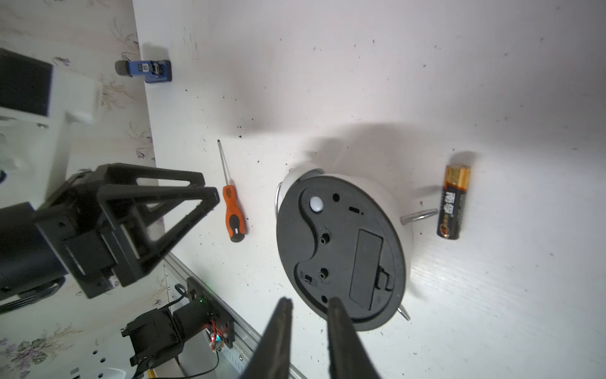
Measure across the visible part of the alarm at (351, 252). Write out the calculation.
Real size ≈ 11.7 cm
Opposite edges: (276, 233), (410, 267)
Size in pixels = sqrt((410 - 276)^2 + (267 - 233)^2) = 138 px
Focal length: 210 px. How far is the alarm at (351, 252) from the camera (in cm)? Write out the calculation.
Distance from the camera = focal length * real size / size in pixels = 210 * 11.7 / 138 = 17.8 cm
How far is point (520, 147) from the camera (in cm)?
12.9
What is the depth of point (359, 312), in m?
0.161
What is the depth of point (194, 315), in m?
0.442
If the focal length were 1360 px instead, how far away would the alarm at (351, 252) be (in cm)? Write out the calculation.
Distance from the camera = focal length * real size / size in pixels = 1360 * 11.7 / 138 = 115.3 cm
